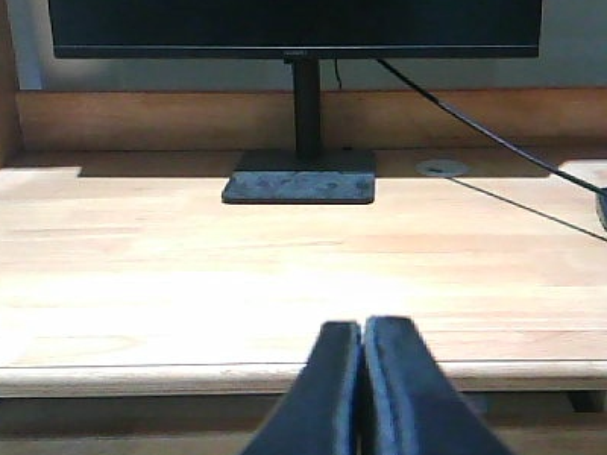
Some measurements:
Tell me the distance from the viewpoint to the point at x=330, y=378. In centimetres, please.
About 10.2 centimetres.
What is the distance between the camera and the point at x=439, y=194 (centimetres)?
About 84.9 centimetres.
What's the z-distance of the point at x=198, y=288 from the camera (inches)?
About 26.2 inches.
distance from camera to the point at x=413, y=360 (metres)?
About 0.105 metres.
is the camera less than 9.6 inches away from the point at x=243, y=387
No.
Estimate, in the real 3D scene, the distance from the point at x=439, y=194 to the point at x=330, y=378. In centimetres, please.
About 76.4 centimetres.
